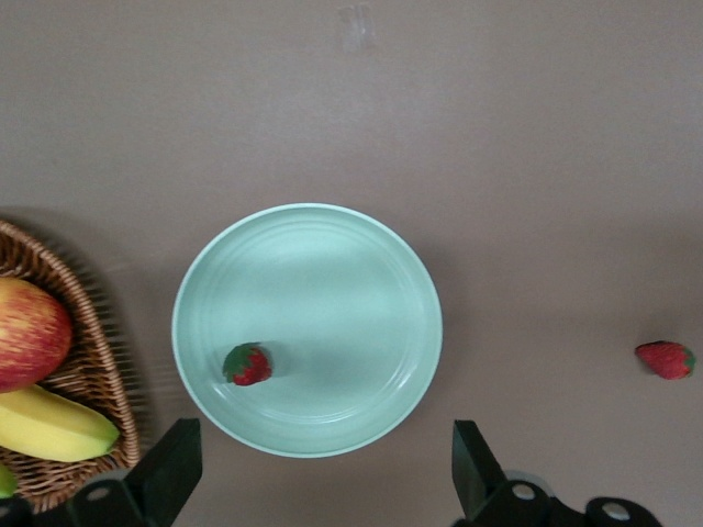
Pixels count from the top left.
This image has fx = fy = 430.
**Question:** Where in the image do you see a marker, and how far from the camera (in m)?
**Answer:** No marker visible

**Question:** Give me the range from the camera to the apple. Measure in m. Just the number.
**Answer:** 0.261

**Question:** In this picture, how far from the camera is the banana (m)? Just the number.
**Answer:** 0.289

**Question:** how far away is the plate at (309, 329) from the camera in this shot
Measure in m. Just the number.
**Answer:** 0.336

